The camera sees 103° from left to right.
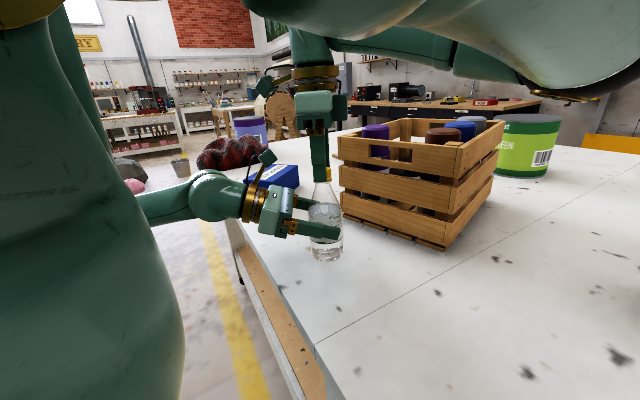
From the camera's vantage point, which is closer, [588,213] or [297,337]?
[588,213]

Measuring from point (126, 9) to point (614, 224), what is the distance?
34.904ft

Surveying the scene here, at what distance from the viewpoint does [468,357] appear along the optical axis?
0.297 m

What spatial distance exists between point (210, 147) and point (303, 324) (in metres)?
0.986

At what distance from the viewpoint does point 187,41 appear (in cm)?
815.9

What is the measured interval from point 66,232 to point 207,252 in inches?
88.65

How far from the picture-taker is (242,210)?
0.421 m

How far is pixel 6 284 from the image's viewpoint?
7.4cm

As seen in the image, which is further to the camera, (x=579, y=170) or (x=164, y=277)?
(x=579, y=170)

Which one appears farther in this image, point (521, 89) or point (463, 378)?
point (521, 89)

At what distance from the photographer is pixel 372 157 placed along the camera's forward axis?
516 mm

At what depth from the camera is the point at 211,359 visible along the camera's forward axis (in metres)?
1.271

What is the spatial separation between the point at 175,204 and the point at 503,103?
3293mm

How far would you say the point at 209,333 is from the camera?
1.410m

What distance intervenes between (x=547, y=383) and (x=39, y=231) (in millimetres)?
419

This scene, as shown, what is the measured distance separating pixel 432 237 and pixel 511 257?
0.443 ft

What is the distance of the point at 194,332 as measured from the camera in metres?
1.423

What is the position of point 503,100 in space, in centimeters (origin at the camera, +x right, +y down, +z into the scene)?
(206.5, -112.0, 288.5)

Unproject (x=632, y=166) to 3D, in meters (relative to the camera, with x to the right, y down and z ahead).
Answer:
(0.984, -0.106, 0.808)

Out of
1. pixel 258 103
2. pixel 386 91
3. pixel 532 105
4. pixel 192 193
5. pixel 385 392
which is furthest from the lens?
pixel 386 91

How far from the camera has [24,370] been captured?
75 mm

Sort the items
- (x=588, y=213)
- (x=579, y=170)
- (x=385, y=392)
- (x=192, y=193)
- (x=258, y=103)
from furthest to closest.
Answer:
1. (x=258, y=103)
2. (x=579, y=170)
3. (x=588, y=213)
4. (x=192, y=193)
5. (x=385, y=392)

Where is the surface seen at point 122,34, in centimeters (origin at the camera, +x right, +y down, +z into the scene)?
(-571.9, -479.2, 742.4)
